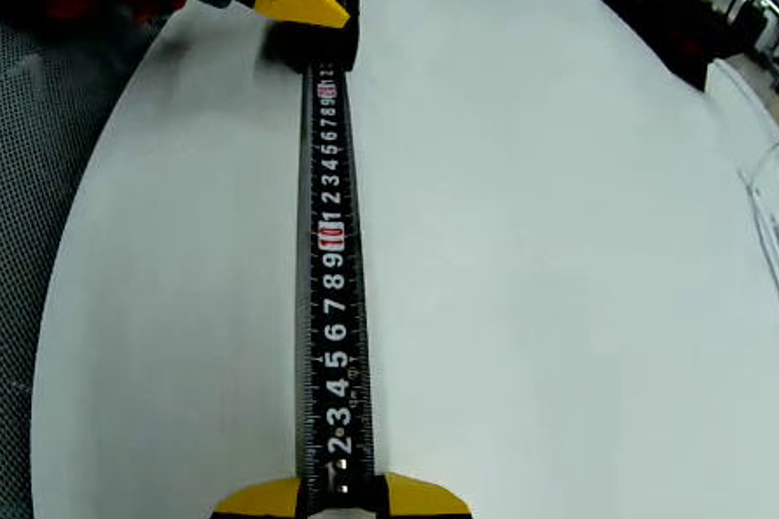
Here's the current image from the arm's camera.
Operator: Let me know whether the black tape measure exceeds 4 centimeters in width.
[a] Yes
[b] No
Robot: [b]
Operator: Could you estimate how far the black tape measure is from the camera?
[a] 6.0 centimeters
[b] 11.3 centimeters
Robot: [b]
